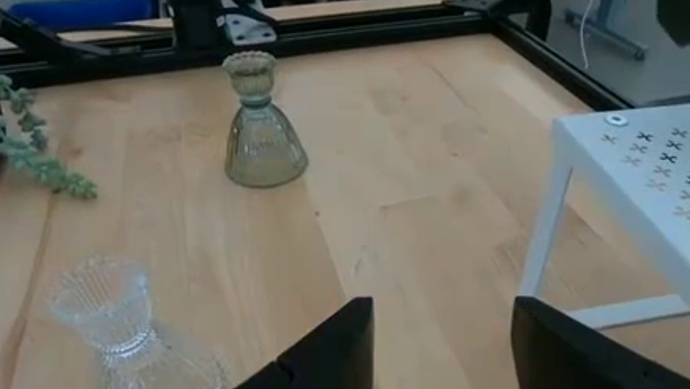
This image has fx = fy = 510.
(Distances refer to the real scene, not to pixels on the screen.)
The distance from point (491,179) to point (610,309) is 15 centimetres.
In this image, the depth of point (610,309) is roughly 30 centimetres.
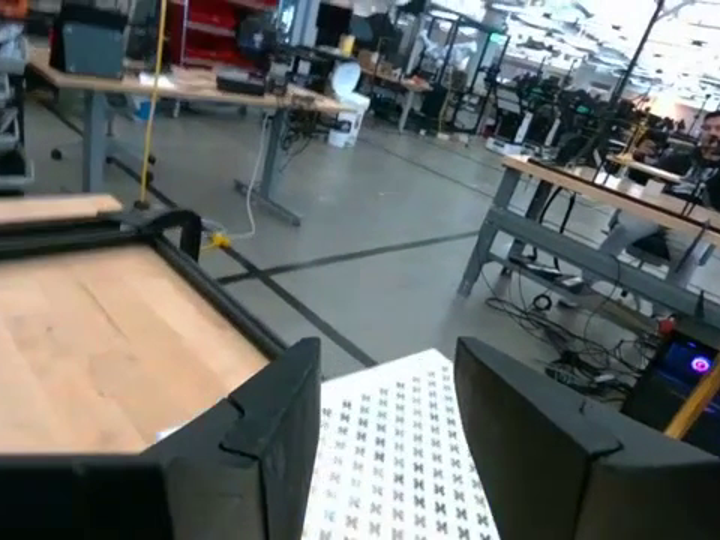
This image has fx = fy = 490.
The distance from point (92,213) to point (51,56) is 164 centimetres.
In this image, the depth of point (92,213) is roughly 69 centimetres.
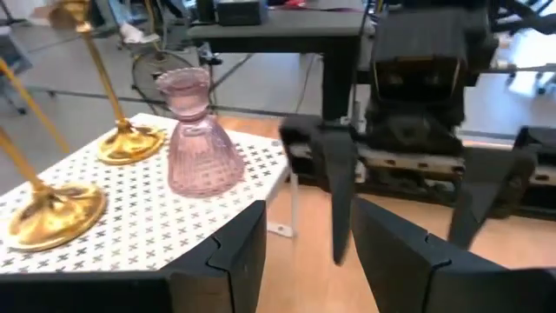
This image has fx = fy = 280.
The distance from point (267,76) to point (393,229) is 313 centimetres.
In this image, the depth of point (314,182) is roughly 43 centimetres.
